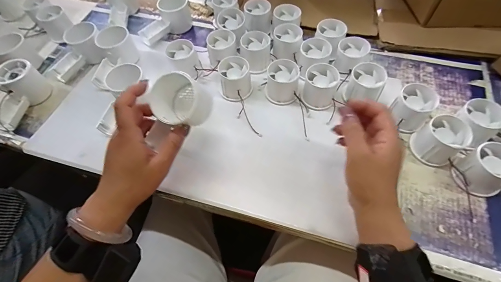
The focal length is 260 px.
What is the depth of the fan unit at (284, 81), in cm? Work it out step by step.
Opposite edges: (281, 58), (281, 105)
Actual span ≈ 7.7 cm
Span in the image = 105 − 58 = 47 px
Distance from the camera = focal length × actual span ÷ span in the image = 260 × 7.7 ÷ 47 = 42.6 cm
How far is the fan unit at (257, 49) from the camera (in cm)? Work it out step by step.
Opposite edges: (254, 30), (254, 74)
Actual span ≈ 7.7 cm
Span in the image = 74 − 30 = 44 px
Distance from the camera = focal length × actual span ÷ span in the image = 260 × 7.7 ÷ 44 = 45.5 cm
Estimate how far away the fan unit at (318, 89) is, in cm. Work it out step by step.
Opposite edges: (320, 62), (320, 110)
Actual span ≈ 7.6 cm
Span in the image = 110 − 62 = 48 px
Distance from the camera = focal length × actual span ÷ span in the image = 260 × 7.6 ÷ 48 = 41.2 cm
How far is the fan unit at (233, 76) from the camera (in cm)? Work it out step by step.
Opposite edges: (234, 55), (234, 101)
Actual span ≈ 7.7 cm
Span in the image = 101 − 55 = 46 px
Distance from the camera = focal length × actual span ÷ span in the image = 260 × 7.7 ÷ 46 = 43.5 cm
